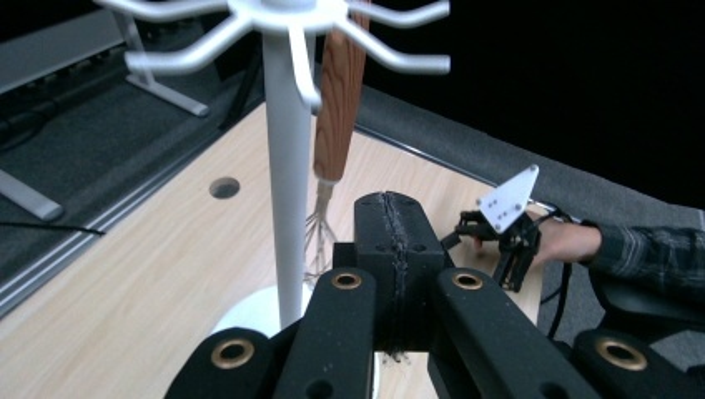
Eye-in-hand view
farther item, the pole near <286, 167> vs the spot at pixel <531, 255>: The spot at pixel <531, 255>.
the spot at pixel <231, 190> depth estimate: 60.1 centimeters.
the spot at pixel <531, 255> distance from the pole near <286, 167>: 38.4 centimeters.
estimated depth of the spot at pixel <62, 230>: 126.3 centimeters.
